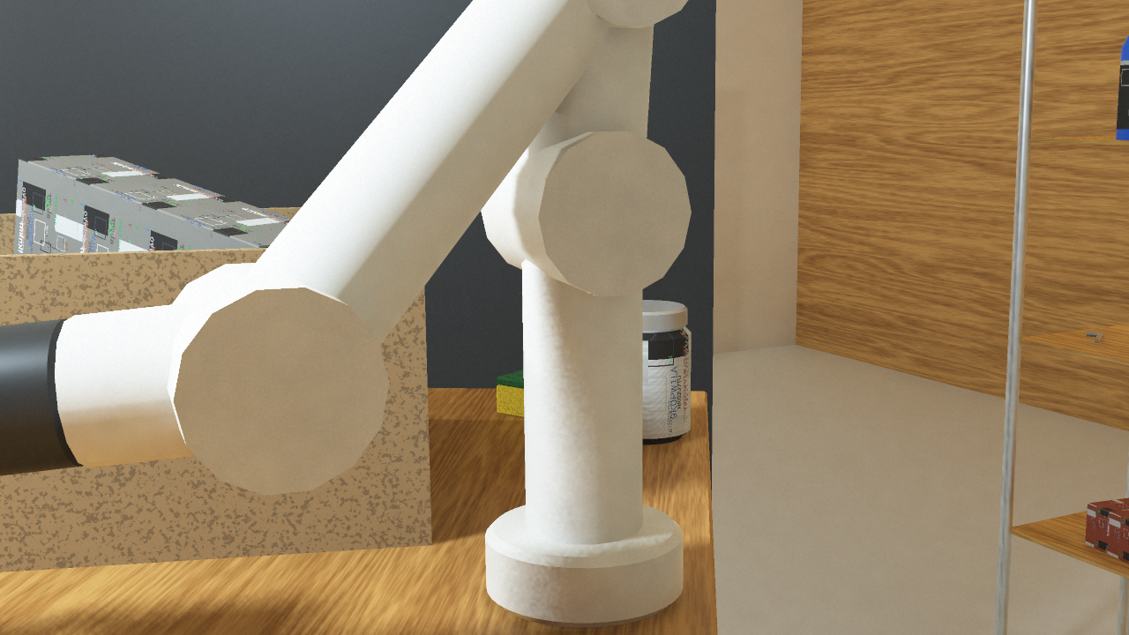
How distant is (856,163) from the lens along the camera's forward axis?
481.3 centimetres

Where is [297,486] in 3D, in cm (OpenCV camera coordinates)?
(-9.7, 6.1, 45.9)

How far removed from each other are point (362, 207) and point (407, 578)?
250 mm

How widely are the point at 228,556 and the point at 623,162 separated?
318mm

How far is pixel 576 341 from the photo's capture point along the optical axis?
0.596 metres

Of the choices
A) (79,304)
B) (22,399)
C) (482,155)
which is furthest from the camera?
(79,304)

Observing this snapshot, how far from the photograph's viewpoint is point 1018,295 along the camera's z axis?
1939mm

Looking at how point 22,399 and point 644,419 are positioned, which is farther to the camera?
point 644,419

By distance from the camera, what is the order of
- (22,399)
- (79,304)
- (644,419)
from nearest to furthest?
(22,399)
(79,304)
(644,419)

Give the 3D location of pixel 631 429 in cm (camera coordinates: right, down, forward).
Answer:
(3.3, 5.4, 61.5)

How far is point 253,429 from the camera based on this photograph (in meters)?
0.450

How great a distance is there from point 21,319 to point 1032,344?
5.290 ft

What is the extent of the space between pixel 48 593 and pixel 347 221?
0.301 meters

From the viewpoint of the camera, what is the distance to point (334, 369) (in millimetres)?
458

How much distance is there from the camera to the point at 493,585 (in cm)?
62.3

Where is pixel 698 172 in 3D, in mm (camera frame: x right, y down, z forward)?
(145, -157, 1372)

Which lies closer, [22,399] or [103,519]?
[22,399]

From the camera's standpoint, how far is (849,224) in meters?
4.874

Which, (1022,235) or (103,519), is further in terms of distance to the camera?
(1022,235)

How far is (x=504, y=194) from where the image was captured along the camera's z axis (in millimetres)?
606

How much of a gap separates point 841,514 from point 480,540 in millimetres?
2471

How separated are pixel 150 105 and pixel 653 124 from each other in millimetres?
562

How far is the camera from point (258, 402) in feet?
1.474
